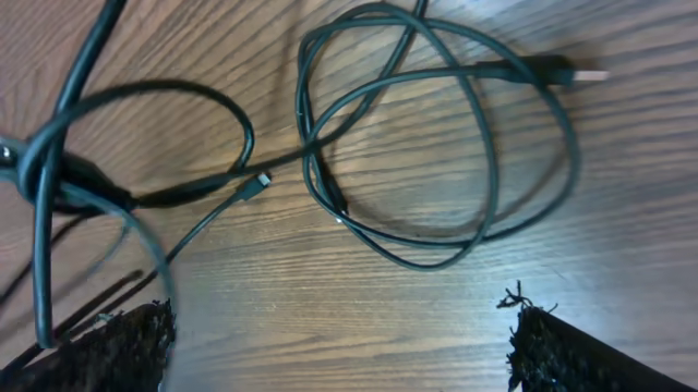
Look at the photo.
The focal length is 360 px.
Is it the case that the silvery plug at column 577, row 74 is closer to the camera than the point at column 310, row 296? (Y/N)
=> Y
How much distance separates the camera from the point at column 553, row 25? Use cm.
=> It's about 14.6 cm away.
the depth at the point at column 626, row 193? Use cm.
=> 16.0 cm from the camera.
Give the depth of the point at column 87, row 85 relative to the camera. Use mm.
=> The depth is 281 mm.
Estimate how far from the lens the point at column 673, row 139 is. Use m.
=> The depth is 0.145 m.
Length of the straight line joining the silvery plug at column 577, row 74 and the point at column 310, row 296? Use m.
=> Around 0.221 m, point to point.
